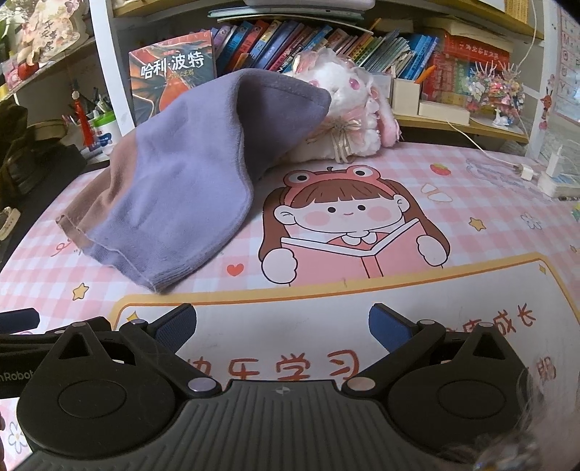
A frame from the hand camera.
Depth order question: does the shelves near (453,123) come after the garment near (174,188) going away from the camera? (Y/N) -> Y
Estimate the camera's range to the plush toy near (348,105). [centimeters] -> The plush toy near (348,105) sits about 34.4 centimeters away.
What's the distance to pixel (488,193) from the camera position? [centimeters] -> Looks like 31.9 centimeters.
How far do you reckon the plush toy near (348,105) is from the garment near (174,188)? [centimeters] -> It comes to 26.4 centimeters.
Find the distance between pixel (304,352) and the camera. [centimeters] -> Around 18.8 centimeters.
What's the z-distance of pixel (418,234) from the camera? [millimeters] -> Roughly 269 millimeters.
